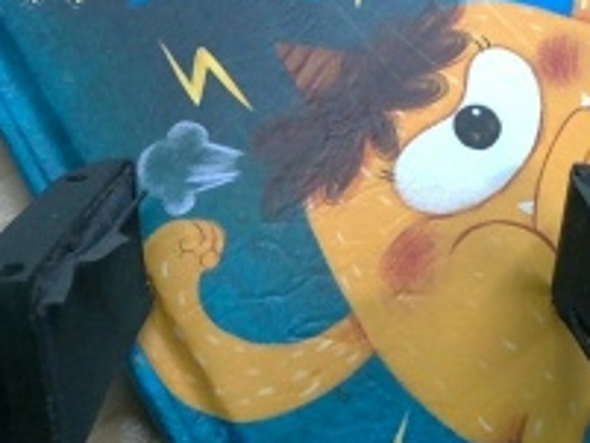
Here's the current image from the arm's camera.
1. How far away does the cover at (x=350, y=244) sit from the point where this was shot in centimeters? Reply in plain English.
The depth of the cover at (x=350, y=244) is 10.6 centimeters.
